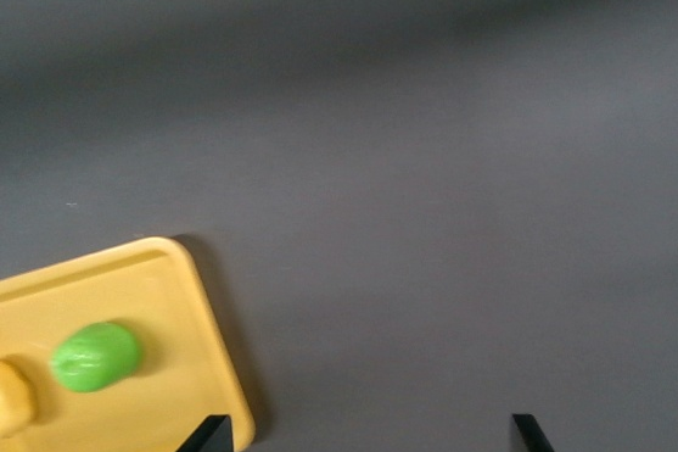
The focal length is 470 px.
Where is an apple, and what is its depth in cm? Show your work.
Location: (95, 357)
Edge pixels: (81, 329), (108, 385)
Apparent span = √((108 − 81)² + (385 − 329)²) = 62 px
Real span ≈ 6.8 cm
Distance = focal length × real span / apparent span = 470 × 6.8 / 62 = 51.5 cm
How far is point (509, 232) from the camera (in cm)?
50.2
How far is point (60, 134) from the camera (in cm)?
50.0
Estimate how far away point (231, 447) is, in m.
0.15
